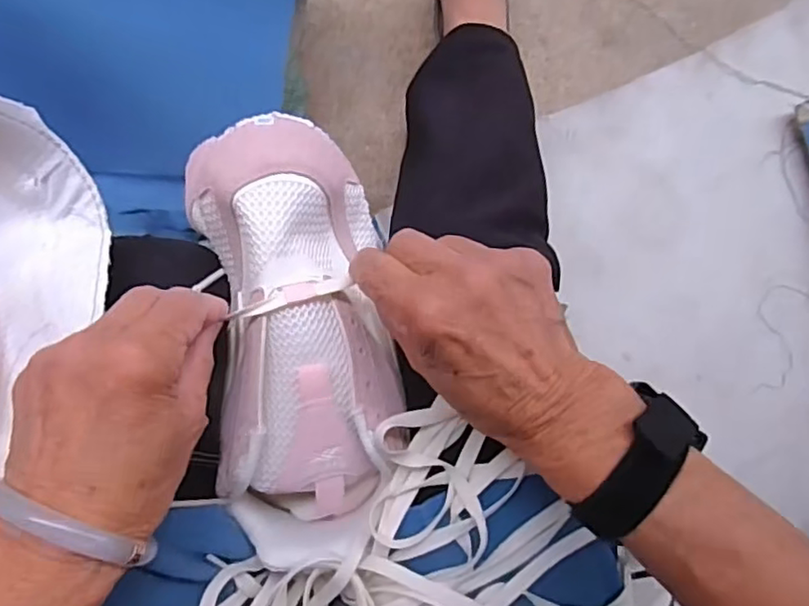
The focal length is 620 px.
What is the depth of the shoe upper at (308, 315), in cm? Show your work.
Endpoints: (272, 113), (316, 520)
Actual span ≈ 22.2 cm
Apparent span = √((316 − 272)² + (520 − 113)²) = 409 px
Depth = focal length × actual span / apparent span = 620 × 22.2 / 409 = 33.7 cm
